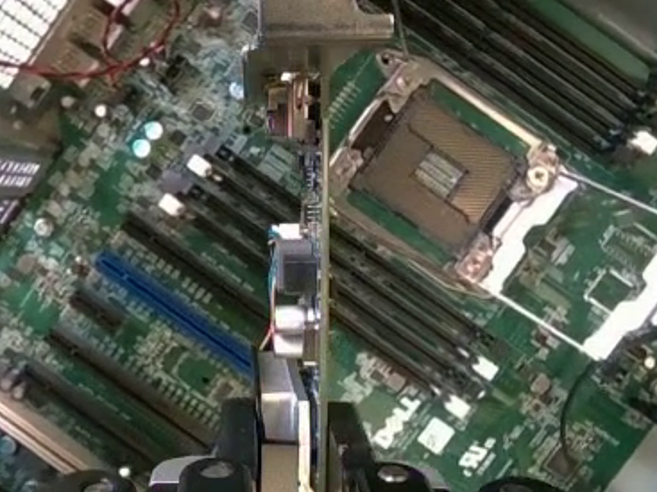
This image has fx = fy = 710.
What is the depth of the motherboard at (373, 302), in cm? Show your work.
Actual size ≈ 29.9 cm
Edge pixels: (52, 82), (616, 469)
Size in pixels = √((616 - 52)² + (469 - 82)²) = 684 px
Depth = focal length × actual size / size in pixels = 710 × 29.9 / 684 = 31.0 cm
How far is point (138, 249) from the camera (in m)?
0.317
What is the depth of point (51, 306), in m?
0.321
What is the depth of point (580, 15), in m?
0.301
